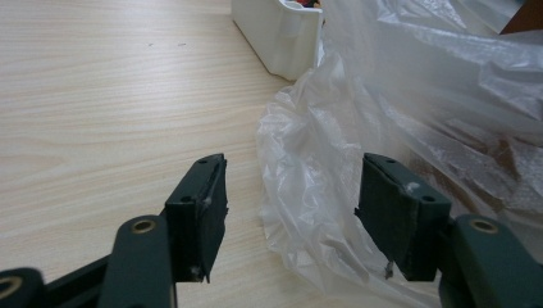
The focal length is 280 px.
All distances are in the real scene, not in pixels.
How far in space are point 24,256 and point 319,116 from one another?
18.1 cm

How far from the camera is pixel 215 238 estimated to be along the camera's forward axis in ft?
0.280

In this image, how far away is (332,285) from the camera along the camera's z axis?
5.57 inches

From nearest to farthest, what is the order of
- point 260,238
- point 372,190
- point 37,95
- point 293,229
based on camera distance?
point 372,190, point 293,229, point 260,238, point 37,95

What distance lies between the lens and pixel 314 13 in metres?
0.236

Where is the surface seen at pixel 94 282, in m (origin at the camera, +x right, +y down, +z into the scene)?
(-0.038, 0.028, 0.060)

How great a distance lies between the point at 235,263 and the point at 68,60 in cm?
24.2

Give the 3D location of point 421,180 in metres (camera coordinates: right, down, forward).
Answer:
(0.043, 0.008, 0.079)

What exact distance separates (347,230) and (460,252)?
0.091m

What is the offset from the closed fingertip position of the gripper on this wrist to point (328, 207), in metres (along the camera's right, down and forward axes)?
(0.023, 0.025, 0.049)

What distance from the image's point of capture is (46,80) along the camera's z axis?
23.0cm

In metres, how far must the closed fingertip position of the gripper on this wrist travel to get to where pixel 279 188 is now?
0.057

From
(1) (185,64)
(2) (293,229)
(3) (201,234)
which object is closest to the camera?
(3) (201,234)

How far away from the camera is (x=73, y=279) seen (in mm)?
58

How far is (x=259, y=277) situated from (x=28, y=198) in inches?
5.56

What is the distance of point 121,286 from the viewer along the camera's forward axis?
4.9cm

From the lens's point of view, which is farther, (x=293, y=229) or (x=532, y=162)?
(x=293, y=229)

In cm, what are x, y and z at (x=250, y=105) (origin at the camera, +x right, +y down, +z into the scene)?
(-1.9, -4.5, 26.1)

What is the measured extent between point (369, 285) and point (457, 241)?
92mm

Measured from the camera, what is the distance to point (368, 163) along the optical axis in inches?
3.69

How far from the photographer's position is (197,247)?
0.232 feet

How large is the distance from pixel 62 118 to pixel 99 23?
0.536 ft

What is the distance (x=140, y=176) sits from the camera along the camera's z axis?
7.26 inches

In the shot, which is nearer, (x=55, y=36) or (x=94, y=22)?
(x=55, y=36)

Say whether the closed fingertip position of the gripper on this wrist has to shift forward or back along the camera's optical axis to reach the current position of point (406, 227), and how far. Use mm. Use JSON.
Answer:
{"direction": "back", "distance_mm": 39}

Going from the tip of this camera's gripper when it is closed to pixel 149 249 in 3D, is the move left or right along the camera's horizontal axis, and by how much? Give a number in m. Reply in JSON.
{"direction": "left", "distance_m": 0.036}

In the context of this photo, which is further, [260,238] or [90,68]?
[90,68]
